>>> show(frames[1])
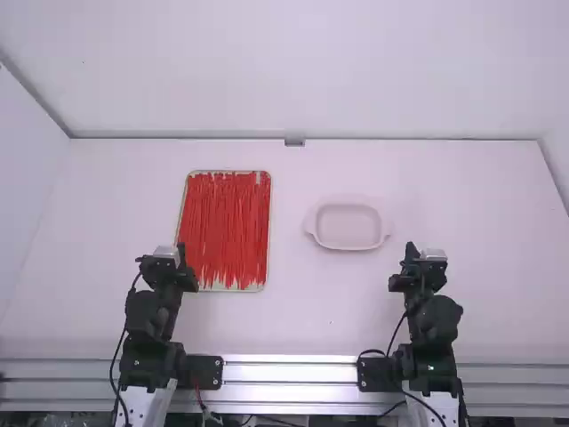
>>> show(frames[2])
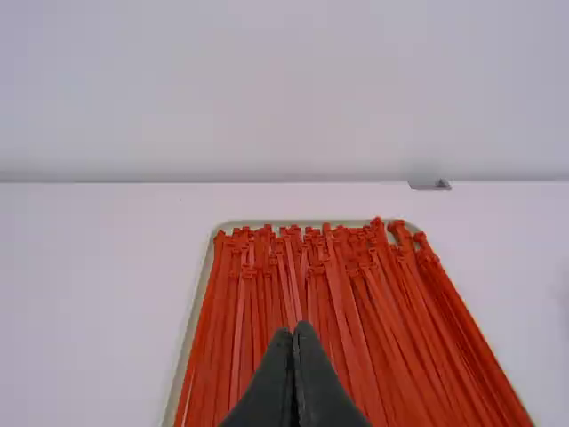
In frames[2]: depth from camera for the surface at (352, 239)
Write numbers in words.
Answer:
Forty-two centimetres.
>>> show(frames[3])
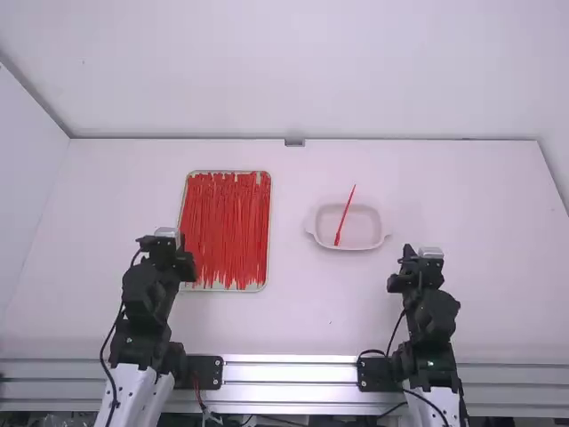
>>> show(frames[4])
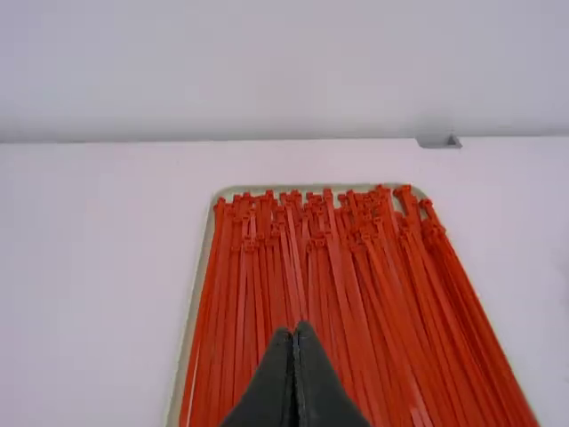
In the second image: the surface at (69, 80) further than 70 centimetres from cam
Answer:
No.
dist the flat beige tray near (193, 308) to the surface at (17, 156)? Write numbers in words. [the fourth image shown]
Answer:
Thirty-nine centimetres.
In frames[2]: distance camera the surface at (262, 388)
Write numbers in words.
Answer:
Six centimetres.
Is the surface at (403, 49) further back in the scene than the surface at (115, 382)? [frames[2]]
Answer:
Yes.
